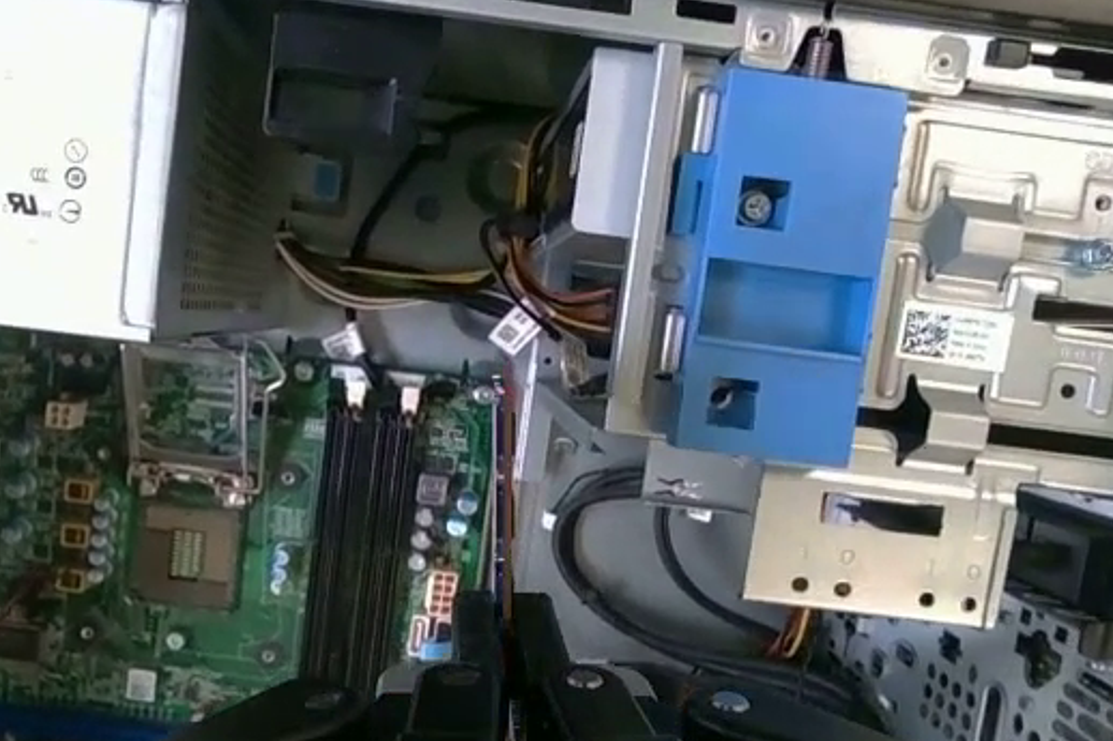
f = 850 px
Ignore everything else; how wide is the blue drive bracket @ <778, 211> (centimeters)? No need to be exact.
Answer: Around 4 centimeters across.
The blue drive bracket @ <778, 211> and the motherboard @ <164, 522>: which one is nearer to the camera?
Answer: Looks like the blue drive bracket.
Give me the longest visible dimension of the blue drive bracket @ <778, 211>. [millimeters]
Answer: I'd put the blue drive bracket @ <778, 211> at 81 millimeters.
